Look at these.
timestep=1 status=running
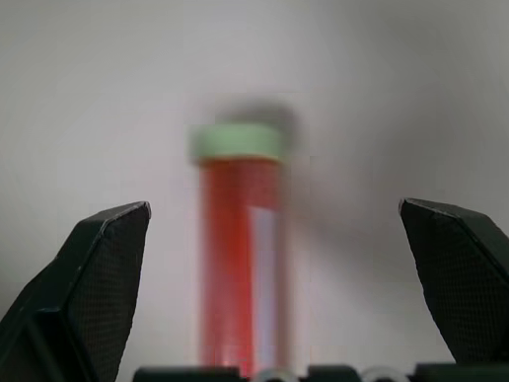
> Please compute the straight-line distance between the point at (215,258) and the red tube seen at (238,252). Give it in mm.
9 millimeters.
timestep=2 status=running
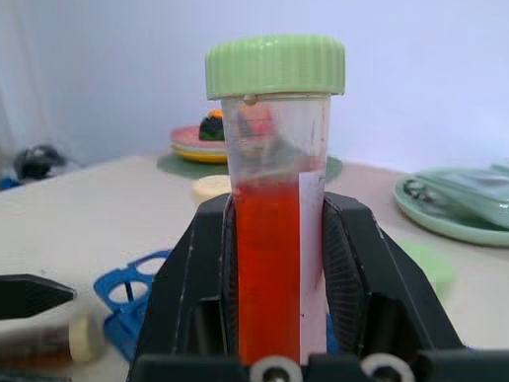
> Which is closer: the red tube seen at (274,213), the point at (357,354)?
The point at (357,354).
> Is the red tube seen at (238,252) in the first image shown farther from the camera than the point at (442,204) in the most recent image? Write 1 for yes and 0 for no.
0
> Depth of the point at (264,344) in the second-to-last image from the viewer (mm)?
138 millimeters.
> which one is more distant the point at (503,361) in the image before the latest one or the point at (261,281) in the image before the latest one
The point at (261,281) in the image before the latest one.
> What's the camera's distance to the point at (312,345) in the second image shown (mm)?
107 millimeters.
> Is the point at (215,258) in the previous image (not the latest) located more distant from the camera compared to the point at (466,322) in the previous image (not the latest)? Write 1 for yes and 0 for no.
1
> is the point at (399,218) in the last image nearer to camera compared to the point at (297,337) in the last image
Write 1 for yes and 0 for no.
0
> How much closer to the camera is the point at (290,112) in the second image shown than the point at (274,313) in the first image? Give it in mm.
55 millimeters.
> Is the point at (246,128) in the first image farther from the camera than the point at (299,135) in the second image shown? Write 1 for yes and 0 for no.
1
